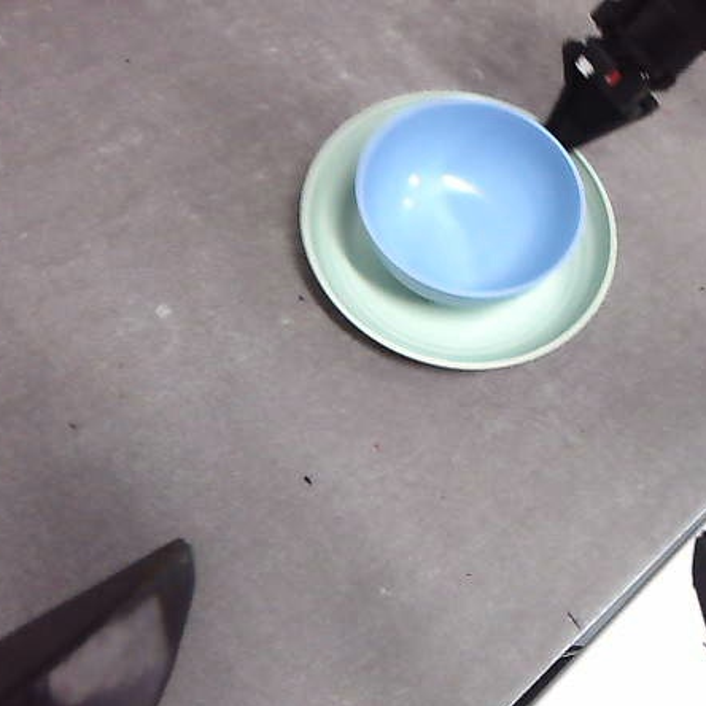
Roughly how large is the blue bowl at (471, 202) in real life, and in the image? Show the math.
Real span: about 13.2 cm
Edge pixels: (423, 103), (517, 291)
Span in the image = sqrt((517 - 423)^2 + (291 - 103)^2) = 210 px
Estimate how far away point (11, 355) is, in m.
0.390
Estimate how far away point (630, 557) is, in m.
0.401
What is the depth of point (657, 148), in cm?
59.1
